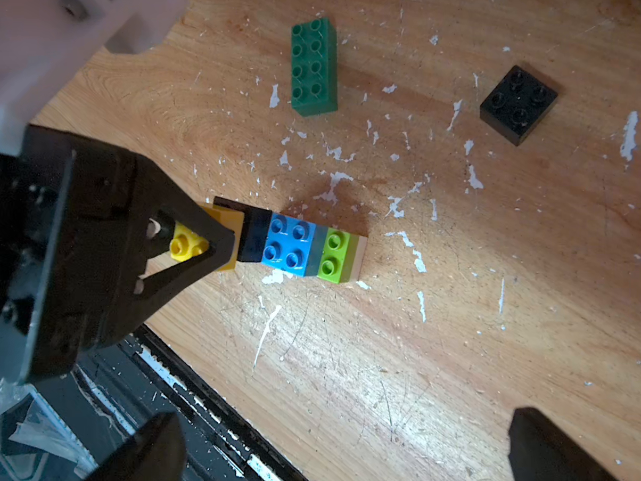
### If the image were mirrored left-to-right, which side would the dark green brick @ (315, 49) be on relative to the square black brick @ (521, 98), right or left?
Options: left | right
right

### Listing the square black brick @ (521, 98) and the dark green brick @ (315, 49) by position from left to right, someone accidentally reversed the order. Which ended up first, the square black brick @ (521, 98) or the dark green brick @ (315, 49)?
Options: the dark green brick | the square black brick
the square black brick

